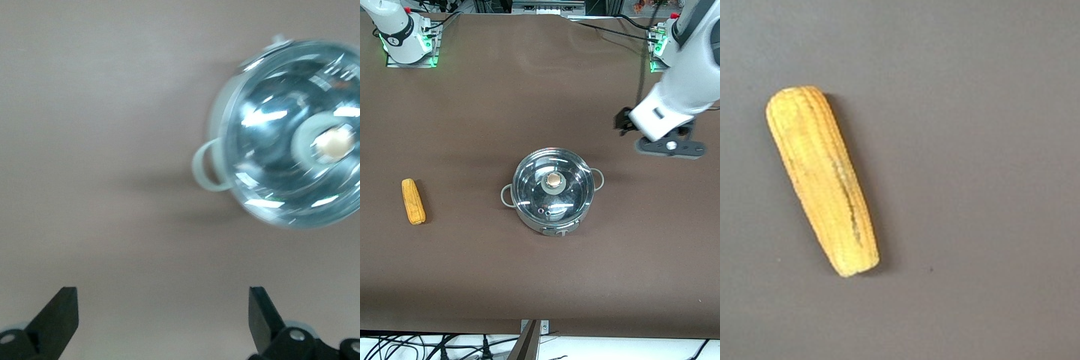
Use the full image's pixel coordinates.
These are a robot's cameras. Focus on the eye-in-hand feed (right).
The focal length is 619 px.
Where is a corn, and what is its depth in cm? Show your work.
Position in the image: (822, 180)
Edge pixels: (789, 87), (861, 273)
Apparent size = √((861 - 789)² + (273 - 87)²) = 199 px
Actual size ≈ 15.4 cm
Depth = focal length · actual size / apparent size = 619 · 15.4 / 199 = 47.9 cm
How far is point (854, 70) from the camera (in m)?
0.499
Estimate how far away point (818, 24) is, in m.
0.492
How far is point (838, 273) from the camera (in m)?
0.504
